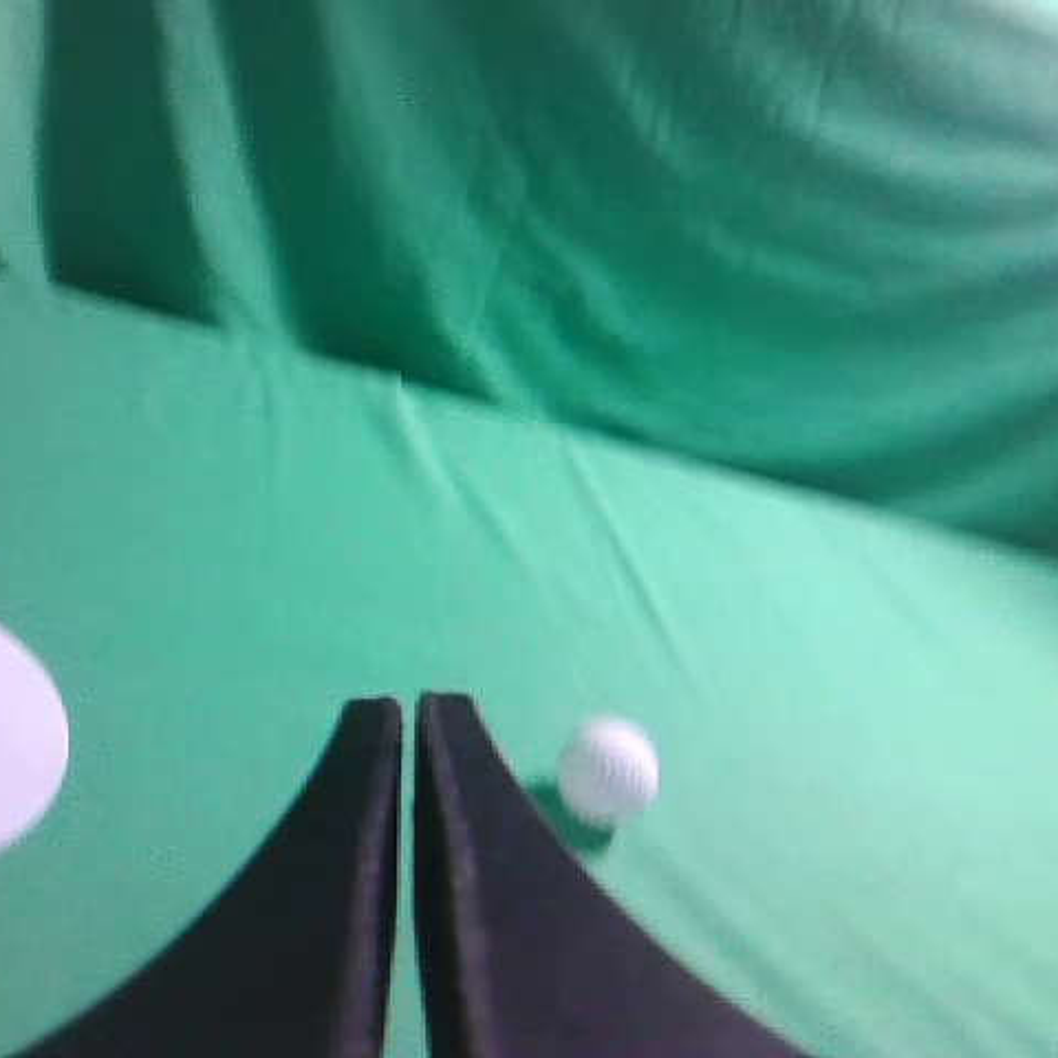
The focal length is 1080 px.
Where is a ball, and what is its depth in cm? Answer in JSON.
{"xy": [609, 770], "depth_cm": 42.7}
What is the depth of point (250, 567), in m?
0.514
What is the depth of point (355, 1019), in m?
0.063
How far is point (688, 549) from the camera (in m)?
0.709
